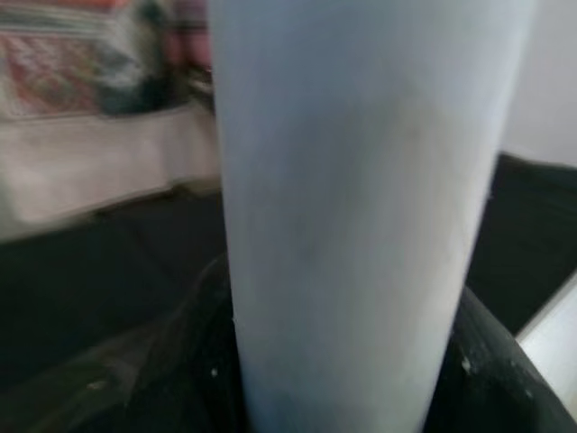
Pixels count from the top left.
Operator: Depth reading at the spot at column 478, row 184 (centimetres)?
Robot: 5.3 centimeters
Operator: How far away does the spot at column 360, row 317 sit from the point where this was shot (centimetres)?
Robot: 5.1 centimeters
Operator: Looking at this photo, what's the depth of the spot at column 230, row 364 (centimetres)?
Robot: 6.1 centimeters
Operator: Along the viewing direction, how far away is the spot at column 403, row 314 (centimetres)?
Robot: 5.2 centimeters
